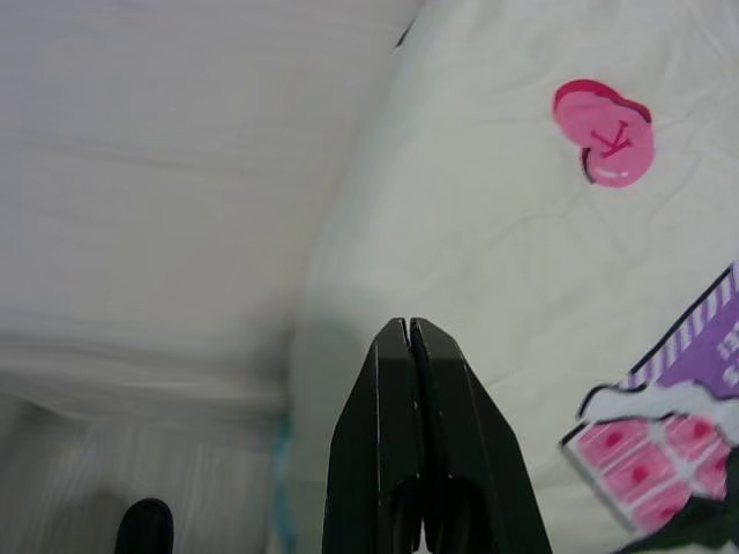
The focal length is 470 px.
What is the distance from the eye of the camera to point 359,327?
9.24 inches

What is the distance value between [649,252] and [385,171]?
0.153 m

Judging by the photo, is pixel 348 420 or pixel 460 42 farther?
pixel 460 42

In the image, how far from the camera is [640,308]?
244 millimetres

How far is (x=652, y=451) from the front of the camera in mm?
235

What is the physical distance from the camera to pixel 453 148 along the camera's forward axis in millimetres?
270

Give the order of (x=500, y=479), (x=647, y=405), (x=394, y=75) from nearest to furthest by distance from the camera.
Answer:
(x=500, y=479)
(x=647, y=405)
(x=394, y=75)

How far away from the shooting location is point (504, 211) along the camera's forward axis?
0.258 m

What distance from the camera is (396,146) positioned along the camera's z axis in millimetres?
269

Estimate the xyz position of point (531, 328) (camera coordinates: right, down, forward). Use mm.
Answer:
(83, 29, 237)

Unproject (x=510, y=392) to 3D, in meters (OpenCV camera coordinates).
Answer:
(0.070, 0.060, 0.230)

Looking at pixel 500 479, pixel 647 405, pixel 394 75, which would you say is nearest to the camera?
pixel 500 479

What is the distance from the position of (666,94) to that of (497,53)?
4.58 inches

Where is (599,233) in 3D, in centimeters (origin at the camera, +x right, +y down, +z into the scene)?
(12.8, -2.1, 25.7)

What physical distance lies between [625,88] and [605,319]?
16.3cm

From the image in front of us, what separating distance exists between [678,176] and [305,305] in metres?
0.235

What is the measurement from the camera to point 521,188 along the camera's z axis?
26.4cm

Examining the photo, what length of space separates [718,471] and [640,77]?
242 mm

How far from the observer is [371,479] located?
2.61 inches

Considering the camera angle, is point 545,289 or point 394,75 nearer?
point 545,289

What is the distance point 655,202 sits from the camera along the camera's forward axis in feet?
0.880

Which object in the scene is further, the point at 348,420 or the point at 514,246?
the point at 514,246

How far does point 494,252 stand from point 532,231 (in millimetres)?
26
